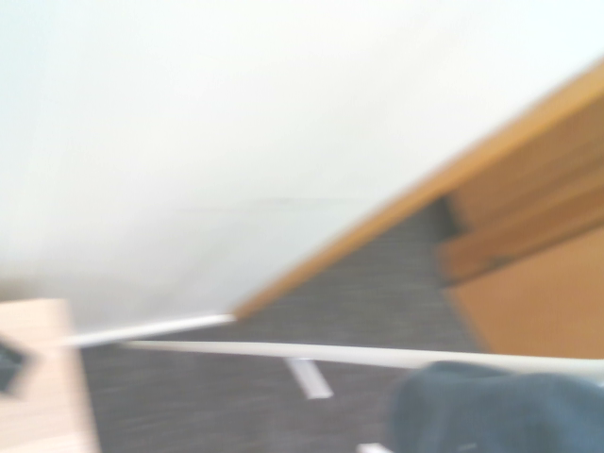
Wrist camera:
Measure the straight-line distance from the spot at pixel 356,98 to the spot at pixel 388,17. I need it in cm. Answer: About 8.9 cm
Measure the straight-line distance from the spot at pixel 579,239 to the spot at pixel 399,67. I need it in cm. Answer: About 97.3 cm
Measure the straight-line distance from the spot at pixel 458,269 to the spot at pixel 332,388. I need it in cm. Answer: About 57.3 cm
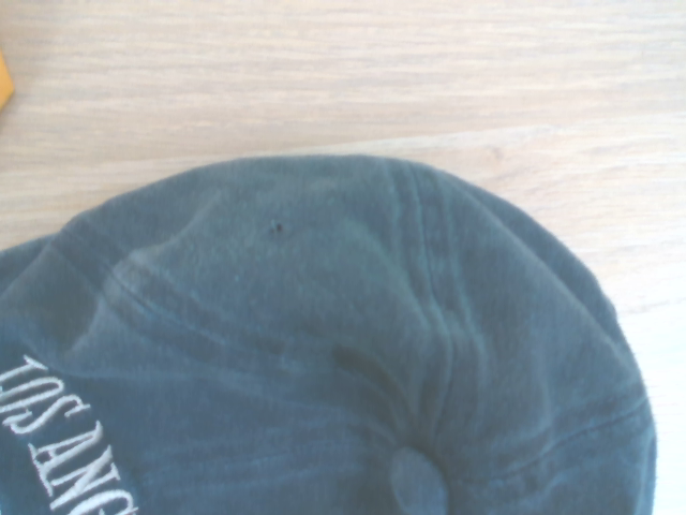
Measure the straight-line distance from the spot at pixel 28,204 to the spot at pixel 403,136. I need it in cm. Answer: About 13.5 cm
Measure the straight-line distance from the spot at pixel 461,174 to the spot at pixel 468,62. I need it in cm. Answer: About 4.3 cm
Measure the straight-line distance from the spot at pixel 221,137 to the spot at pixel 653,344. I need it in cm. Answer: About 18.0 cm
